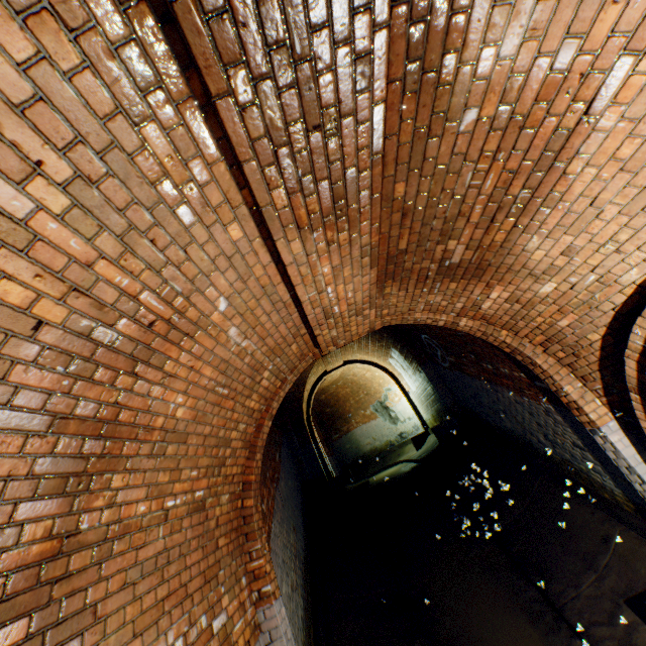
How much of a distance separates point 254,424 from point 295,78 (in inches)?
144

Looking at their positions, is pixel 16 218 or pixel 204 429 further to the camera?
pixel 204 429

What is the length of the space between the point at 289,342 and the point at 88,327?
7.64 ft

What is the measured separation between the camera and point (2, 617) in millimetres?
1330

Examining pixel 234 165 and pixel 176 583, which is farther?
pixel 176 583

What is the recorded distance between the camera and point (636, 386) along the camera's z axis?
9.59 ft

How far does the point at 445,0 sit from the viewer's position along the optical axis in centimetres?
141

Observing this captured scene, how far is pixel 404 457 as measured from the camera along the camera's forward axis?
13773mm

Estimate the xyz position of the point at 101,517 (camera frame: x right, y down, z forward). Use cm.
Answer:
(-127, 112, 186)

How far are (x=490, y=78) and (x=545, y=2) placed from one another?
33 cm

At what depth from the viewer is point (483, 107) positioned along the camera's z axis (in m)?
1.86

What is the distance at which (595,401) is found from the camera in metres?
3.80

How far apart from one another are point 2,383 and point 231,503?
2.93 m

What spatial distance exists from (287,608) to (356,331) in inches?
147

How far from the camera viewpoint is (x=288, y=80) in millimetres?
1363

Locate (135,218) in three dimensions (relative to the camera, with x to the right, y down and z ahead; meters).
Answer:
(-0.88, -0.49, 1.52)

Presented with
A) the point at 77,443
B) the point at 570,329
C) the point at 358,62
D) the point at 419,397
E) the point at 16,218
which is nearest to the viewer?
the point at 16,218

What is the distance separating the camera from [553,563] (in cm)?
455

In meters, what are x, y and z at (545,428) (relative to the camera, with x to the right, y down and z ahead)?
(3.57, 1.69, 5.19)

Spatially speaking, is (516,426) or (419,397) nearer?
(516,426)

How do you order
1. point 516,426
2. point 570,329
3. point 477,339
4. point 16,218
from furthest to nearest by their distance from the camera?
1. point 516,426
2. point 477,339
3. point 570,329
4. point 16,218

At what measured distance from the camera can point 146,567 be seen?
218cm

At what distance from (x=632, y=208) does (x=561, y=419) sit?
11.7 ft
